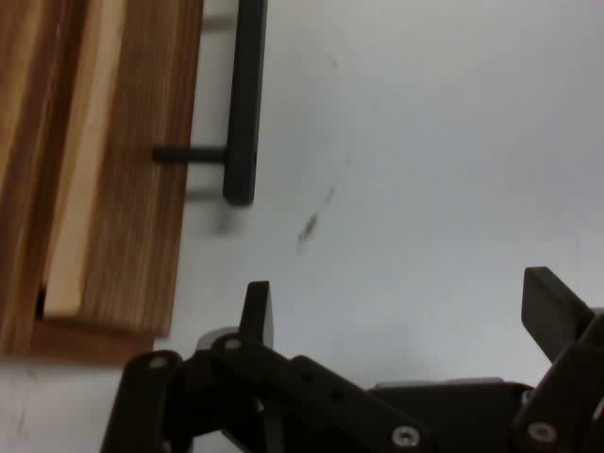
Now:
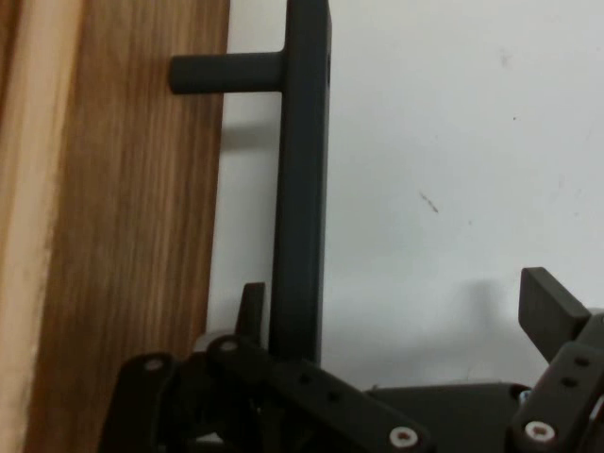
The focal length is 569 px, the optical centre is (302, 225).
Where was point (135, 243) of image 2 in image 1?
[157, 46]
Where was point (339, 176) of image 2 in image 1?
[276, 48]
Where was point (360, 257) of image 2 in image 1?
[288, 93]
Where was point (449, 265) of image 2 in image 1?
[340, 97]
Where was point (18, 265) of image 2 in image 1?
[109, 21]
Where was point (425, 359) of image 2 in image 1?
[322, 147]
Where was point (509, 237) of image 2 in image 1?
[374, 80]
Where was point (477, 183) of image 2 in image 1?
[358, 51]
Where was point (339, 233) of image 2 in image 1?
[275, 80]
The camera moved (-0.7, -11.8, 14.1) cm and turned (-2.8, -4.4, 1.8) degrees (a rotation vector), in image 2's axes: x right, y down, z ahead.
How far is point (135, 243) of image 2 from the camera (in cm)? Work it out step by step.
In image 1: (157, 46)
Lens distortion: small
Corrected for the turn = (157, 46) rotated by (2.8, 4.4, -1.8) degrees = (195, 22)
Shift in y = 22 - 243 = -221 px
Pixels from centre = 22 - 225 = -203 px
Depth = (focal length * move down - pixels from centre * move ahead) / shift = (569 * (-11.8) - (-203) * 14.1) / (-221) = (-6714.2 - (-2862.3)) / (-221) = -3851.9 / (-221) = 17.4 cm
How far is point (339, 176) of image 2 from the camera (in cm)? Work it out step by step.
In image 1: (276, 48)
Lens distortion: small
Corrected for the turn = (276, 48) rotated by (2.8, 4.4, -1.8) degrees = (314, 17)
Shift in y = 17 - 176 = -159 px
Pixels from centre = 17 - 225 = -208 px
Depth = (focal length * move down - pixels from centre * move ahead) / shift = (569 * (-11.8) - (-208) * 14.1) / (-159) = (-6714.2 - (-2932.8)) / (-159) = -3781.4 / (-159) = 23.8 cm
